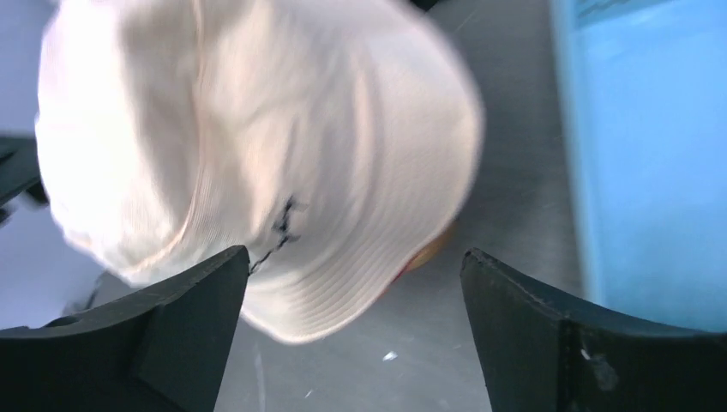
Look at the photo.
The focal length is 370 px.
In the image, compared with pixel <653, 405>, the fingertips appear higher.
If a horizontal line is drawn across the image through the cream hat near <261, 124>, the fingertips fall below it.
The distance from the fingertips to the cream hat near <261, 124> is 6.5 cm.
